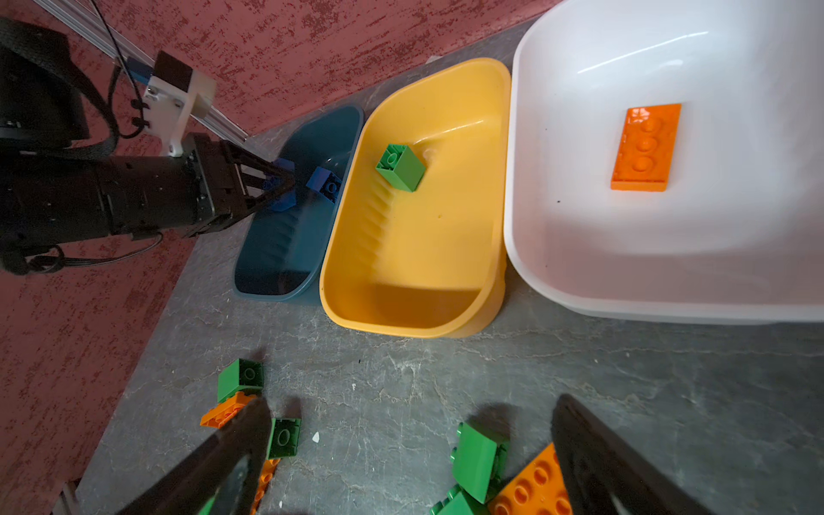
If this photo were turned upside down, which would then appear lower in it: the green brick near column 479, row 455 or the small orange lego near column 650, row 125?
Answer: the small orange lego
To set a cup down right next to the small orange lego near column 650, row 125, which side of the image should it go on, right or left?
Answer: right
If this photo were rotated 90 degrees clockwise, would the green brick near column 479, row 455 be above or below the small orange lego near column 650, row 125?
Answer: above
